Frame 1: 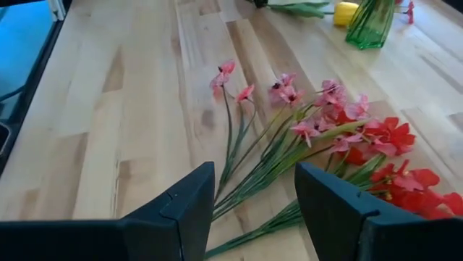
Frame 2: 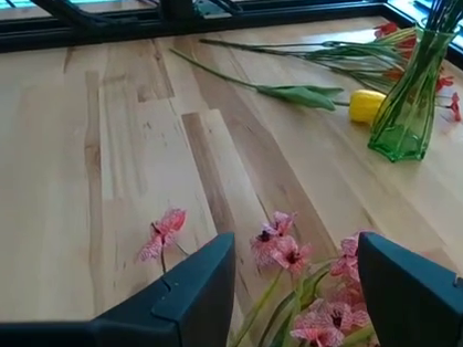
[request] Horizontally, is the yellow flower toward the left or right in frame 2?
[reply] right
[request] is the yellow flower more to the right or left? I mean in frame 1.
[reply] right
